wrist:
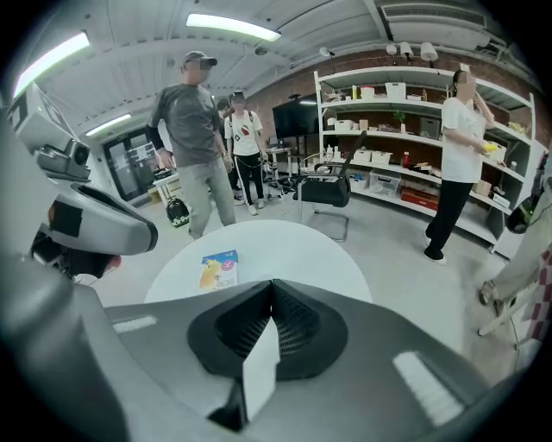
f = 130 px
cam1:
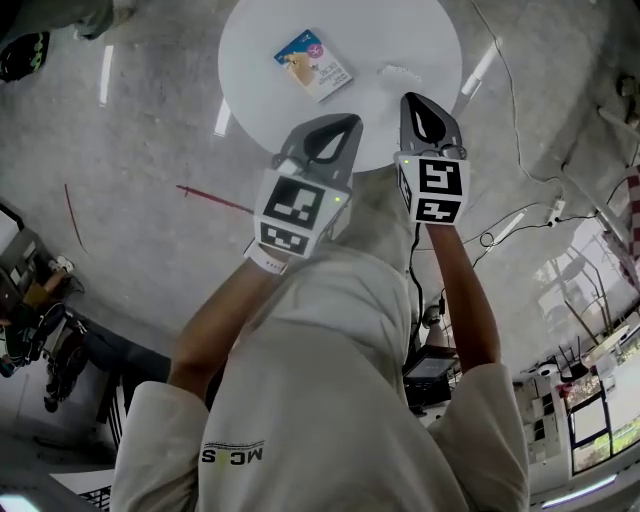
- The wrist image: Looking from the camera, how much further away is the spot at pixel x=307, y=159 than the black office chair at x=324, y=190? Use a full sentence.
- From the viewpoint, the spot at pixel x=307, y=159 is farther than the black office chair at x=324, y=190 by approximately 1.460m.
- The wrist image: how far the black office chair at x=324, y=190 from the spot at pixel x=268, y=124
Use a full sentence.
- The distance of the black office chair at x=324, y=190 from the spot at pixel x=268, y=124 is about 2.939m.
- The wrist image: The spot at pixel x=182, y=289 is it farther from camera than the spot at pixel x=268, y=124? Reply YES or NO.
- NO
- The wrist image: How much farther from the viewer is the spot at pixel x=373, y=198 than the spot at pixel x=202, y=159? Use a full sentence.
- Compared with the spot at pixel x=202, y=159, the spot at pixel x=373, y=198 is farther from the lens by 0.904m.
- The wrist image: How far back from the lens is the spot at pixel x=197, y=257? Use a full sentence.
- From where the picture was taken, the spot at pixel x=197, y=257 is about 0.325m away.
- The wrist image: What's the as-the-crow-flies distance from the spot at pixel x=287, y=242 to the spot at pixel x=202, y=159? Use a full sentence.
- The spot at pixel x=202, y=159 lies at a distance from the spot at pixel x=287, y=242 of about 0.880m.
